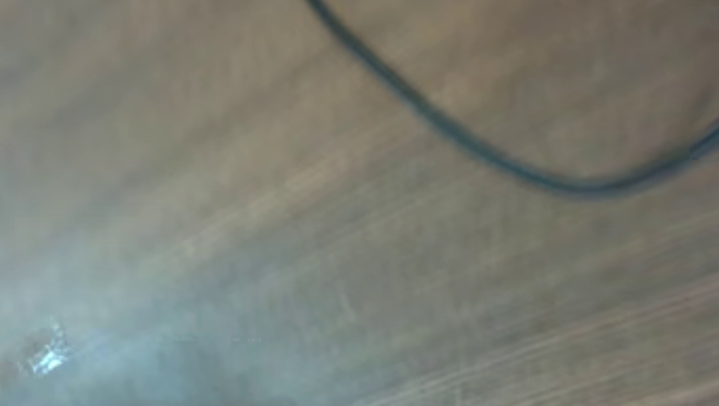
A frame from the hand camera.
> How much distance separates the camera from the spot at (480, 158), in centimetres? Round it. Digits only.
26
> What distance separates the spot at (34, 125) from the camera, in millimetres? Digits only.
348
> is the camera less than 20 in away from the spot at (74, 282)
yes
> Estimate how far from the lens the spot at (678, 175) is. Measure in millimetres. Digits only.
232
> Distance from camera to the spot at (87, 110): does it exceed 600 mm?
no
